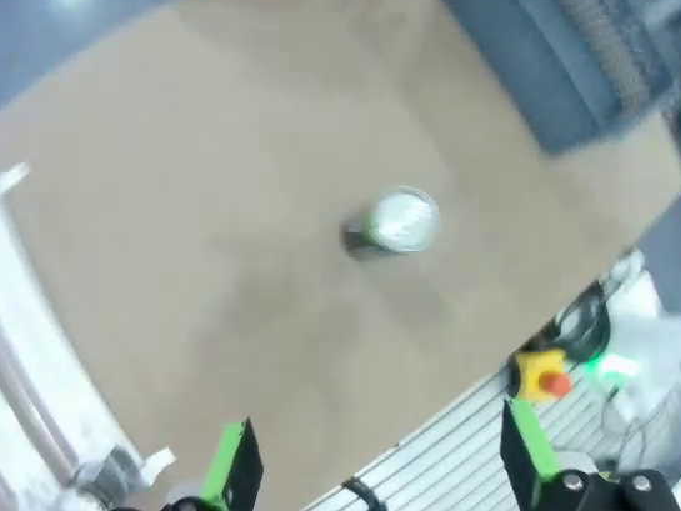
the surface at column 321, row 270 z distance from camera (cm): 49.4
distance camera to the surface at column 310, row 475 (cm): 47.1
estimated depth of the surface at column 487, row 31 (cm): 52.1
